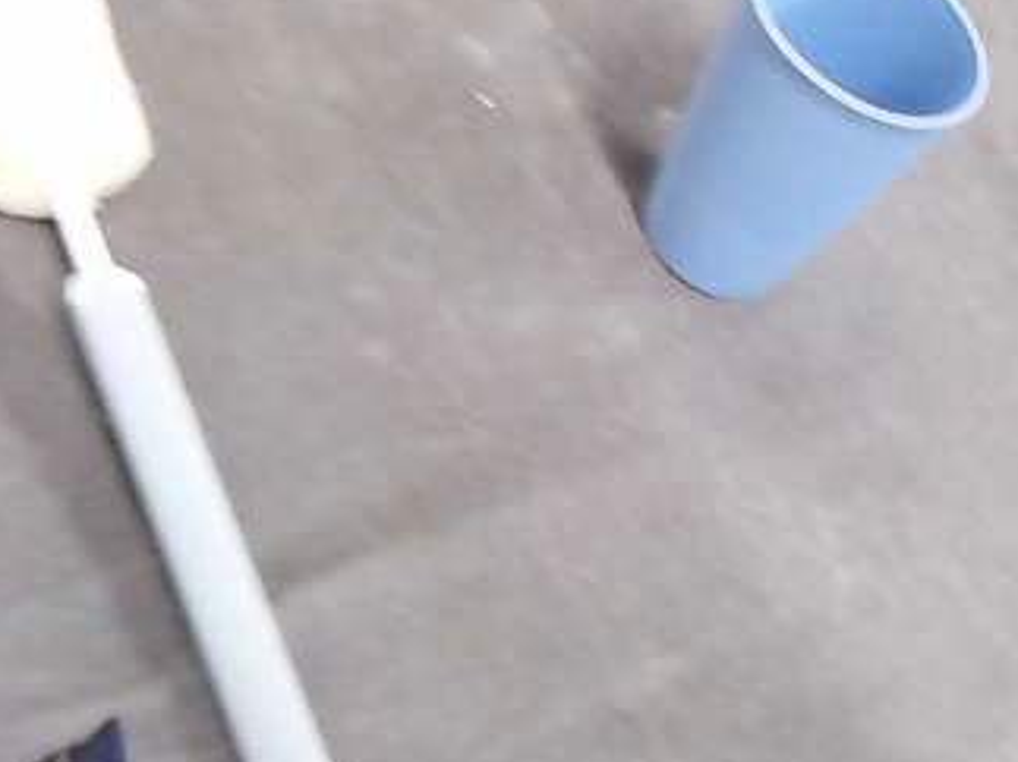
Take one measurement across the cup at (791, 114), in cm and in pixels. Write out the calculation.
True size ≈ 6.8 cm
Edges: (701, 75), (906, 164)
Size in pixels = √((906 - 701)² + (164 - 75)²) = 223 px
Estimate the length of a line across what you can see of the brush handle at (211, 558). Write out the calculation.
True size ≈ 1.9 cm
Edges: (172, 574), (245, 545)
Size in pixels = √((245 - 172)² + (574 - 545)²) = 79 px
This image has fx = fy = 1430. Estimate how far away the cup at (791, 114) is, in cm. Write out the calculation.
Depth = focal length × true size / size in pixels = 1430 × 6.8 / 223 = 43.6 cm
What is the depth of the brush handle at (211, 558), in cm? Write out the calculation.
Depth = focal length × true size / size in pixels = 1430 × 1.9 / 79 = 34.4 cm
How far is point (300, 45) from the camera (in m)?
0.480
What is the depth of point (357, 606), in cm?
38.6
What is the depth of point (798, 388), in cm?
49.3
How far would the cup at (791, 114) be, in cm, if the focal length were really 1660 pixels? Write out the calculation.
Depth = focal length × true size / size in pixels = 1660 × 6.8 / 223 = 50.6 cm
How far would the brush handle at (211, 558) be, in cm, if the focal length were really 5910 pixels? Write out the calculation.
Depth = focal length × true size / size in pixels = 5910 × 1.9 / 79 = 142.1 cm
